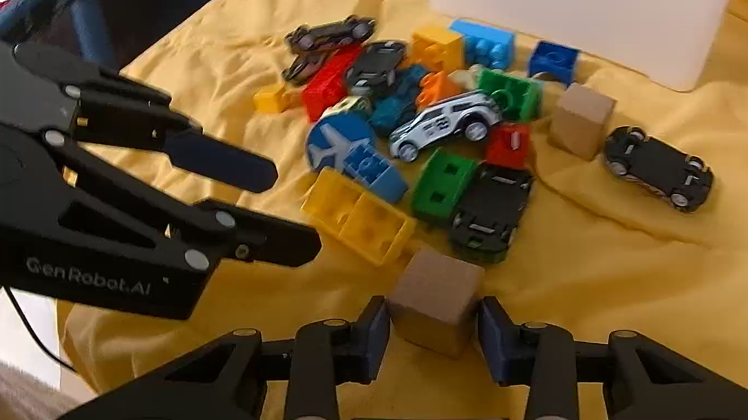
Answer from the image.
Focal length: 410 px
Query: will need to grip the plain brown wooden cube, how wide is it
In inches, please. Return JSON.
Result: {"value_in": 1.1}
